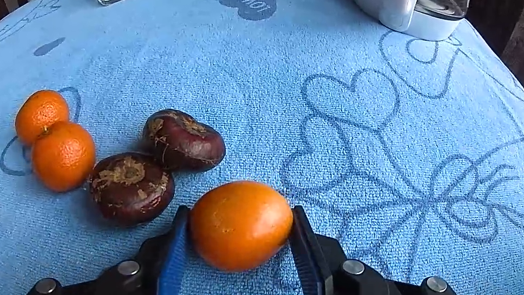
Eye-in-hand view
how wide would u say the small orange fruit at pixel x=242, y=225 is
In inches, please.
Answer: Around 1.6 in
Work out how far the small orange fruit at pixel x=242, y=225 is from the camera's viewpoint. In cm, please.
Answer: Around 10.1 cm
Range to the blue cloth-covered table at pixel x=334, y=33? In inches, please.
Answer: Around 9.4 in
